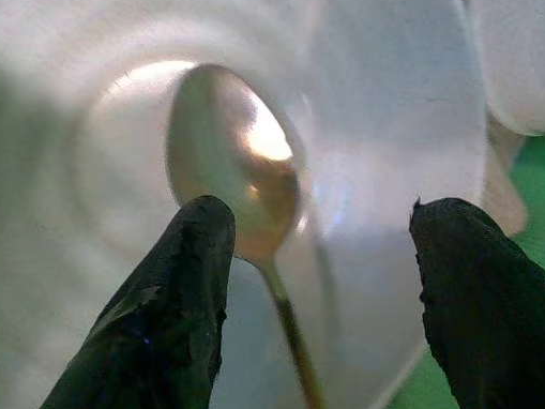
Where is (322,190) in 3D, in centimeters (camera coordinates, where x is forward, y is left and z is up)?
(14.7, -1.7, 0.5)

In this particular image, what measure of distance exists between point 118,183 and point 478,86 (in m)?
0.106

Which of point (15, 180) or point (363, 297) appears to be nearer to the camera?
point (15, 180)

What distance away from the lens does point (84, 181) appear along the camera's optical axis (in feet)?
0.390

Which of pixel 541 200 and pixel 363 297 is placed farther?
pixel 541 200

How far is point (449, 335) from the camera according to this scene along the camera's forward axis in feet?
0.261

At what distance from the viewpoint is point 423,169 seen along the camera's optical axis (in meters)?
0.135

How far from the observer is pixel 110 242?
0.123 m

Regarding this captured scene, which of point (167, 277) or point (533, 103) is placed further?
point (533, 103)

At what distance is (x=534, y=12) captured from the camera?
0.162 m

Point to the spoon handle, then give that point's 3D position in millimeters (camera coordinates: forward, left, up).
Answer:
(291, 333), at (135, -6, -40)

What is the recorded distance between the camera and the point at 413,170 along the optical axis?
0.136m

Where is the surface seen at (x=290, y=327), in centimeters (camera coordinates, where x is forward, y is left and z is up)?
(13.6, -0.6, -3.8)

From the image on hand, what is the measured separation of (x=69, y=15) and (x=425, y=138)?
10.3 cm

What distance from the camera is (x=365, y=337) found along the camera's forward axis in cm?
13.1

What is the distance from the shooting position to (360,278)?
138 mm

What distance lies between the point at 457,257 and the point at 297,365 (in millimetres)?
68

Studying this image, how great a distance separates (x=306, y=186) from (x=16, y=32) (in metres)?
0.090
